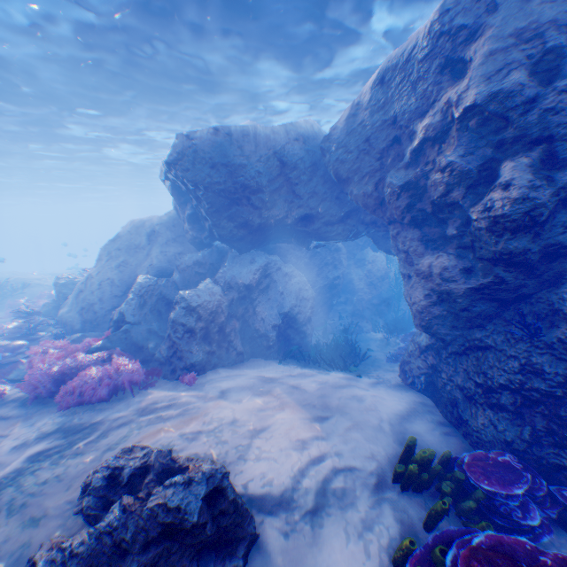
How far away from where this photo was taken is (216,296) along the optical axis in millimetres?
8727

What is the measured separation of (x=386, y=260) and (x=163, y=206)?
73.4m

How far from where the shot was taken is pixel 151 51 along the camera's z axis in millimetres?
11234

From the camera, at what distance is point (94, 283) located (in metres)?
10.9

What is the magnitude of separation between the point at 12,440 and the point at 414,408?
819 centimetres

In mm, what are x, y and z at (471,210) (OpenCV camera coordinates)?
(3364, -1306, 5066)

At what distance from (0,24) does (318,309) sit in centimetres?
1550

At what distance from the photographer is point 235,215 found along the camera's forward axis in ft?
30.5

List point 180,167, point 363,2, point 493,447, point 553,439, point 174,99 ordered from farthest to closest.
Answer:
point 174,99 → point 363,2 → point 180,167 → point 493,447 → point 553,439

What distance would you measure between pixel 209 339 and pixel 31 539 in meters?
5.39

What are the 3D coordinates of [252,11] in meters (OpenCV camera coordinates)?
(-1.02, -9.06, 9.43)

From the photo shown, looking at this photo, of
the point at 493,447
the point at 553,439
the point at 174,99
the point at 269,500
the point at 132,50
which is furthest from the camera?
the point at 174,99

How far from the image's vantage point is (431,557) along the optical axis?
307cm

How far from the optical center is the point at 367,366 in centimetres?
1030

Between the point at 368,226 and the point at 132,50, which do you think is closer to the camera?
the point at 368,226

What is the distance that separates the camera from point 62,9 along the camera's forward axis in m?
8.91

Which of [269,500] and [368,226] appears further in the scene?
[368,226]

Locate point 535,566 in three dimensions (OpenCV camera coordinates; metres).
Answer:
(2.23, 2.51, 2.51)

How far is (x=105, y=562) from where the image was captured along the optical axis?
107 inches

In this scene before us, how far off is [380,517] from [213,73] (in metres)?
16.4

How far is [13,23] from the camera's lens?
937 centimetres

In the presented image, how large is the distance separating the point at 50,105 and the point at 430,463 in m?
22.1

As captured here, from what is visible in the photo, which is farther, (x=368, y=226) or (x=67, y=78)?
(x=67, y=78)
